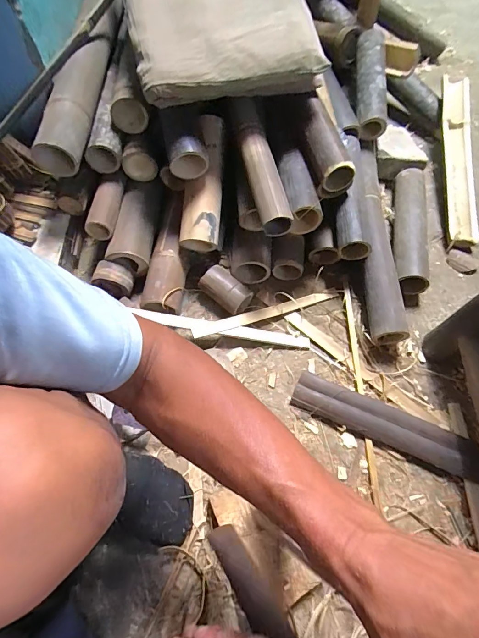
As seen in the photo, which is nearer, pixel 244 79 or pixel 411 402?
pixel 244 79

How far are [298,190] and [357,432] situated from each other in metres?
0.421

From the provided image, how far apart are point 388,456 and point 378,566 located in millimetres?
430

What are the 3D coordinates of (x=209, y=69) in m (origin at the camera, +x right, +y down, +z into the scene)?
(-0.044, -0.373, 0.538)

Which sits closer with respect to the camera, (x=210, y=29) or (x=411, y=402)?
(x=210, y=29)

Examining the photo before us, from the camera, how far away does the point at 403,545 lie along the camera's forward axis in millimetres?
220

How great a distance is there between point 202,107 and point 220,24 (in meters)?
0.120

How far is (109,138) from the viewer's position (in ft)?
2.114

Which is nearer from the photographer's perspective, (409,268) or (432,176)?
(409,268)

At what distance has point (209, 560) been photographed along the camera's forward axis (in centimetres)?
52.1

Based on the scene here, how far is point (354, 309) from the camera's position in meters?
0.707

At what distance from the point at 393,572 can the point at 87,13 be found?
2.932ft

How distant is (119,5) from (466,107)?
0.775 m

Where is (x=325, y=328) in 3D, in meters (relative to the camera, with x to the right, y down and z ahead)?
(0.168, 0.018, 0.702)

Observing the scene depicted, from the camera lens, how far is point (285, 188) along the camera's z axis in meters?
0.609

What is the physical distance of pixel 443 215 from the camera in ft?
2.643

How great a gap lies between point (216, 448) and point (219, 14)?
0.657 m

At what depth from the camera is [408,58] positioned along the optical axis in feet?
2.656

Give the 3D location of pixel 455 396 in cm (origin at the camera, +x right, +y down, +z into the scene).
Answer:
(38.7, 13.9, 64.5)

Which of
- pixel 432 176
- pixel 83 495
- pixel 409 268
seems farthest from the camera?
pixel 432 176

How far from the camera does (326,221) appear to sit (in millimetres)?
746

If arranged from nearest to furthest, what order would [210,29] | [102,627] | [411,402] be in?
[102,627], [210,29], [411,402]

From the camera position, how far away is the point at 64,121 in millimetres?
588
